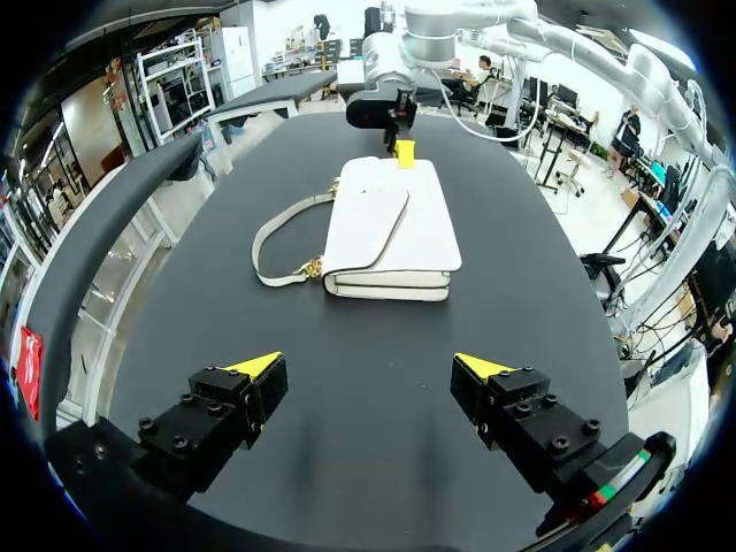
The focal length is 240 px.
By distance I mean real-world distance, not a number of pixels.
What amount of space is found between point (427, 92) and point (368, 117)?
126.6 centimetres

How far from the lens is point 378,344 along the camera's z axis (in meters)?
0.236

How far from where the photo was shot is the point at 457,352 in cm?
22.7

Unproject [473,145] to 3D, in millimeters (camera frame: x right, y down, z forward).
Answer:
(283, -345, 545)

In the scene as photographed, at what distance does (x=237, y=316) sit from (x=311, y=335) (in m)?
0.096

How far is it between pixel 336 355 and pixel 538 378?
192 millimetres

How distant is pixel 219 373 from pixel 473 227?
0.360 metres

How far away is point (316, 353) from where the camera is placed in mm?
230

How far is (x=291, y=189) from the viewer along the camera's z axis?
16.16 inches

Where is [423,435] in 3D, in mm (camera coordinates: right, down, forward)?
(50, 144, 179)

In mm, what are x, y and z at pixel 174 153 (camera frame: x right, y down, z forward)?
(-836, -521, 704)

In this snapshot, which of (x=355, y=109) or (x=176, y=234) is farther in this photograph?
(x=176, y=234)

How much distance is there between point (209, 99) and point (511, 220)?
4505 mm

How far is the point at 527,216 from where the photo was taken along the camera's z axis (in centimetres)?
36.1

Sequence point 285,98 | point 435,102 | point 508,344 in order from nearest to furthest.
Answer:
point 508,344 → point 285,98 → point 435,102

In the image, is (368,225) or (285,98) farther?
(285,98)

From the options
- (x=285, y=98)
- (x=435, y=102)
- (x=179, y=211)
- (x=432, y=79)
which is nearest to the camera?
(x=285, y=98)

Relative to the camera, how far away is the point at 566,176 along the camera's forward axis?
1.913 meters

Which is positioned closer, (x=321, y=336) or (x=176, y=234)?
(x=321, y=336)

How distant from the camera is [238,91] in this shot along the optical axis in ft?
10.585

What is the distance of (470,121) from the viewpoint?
0.703m

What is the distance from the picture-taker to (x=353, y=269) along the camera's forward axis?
0.228 m

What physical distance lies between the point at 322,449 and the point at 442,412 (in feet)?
0.371
